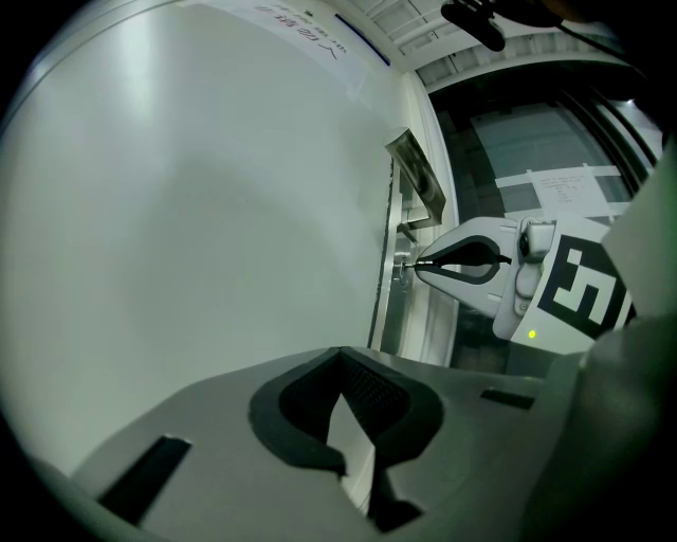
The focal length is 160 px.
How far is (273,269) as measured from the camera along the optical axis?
10.6cm

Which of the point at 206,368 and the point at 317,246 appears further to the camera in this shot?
the point at 317,246

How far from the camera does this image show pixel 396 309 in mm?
186

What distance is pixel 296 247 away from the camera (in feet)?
0.39

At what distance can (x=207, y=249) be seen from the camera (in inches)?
3.09

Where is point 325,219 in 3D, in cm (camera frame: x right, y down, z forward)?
(-1.4, -4.4, 13.6)

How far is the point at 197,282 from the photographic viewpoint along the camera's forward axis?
2.92 inches

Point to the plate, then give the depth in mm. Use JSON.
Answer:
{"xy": [402, 265], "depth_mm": 196}

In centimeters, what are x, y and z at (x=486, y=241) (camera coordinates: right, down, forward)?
(13.9, -2.6, 12.1)

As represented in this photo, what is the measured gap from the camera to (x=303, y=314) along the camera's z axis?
12.0 cm

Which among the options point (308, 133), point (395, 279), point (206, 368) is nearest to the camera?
point (206, 368)

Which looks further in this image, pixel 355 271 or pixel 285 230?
pixel 355 271

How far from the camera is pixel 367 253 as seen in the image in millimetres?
171

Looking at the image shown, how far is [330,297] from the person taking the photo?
0.450 ft

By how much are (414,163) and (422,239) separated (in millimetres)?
137

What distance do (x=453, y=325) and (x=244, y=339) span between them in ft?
1.04

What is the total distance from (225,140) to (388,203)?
0.19m

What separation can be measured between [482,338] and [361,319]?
477 mm
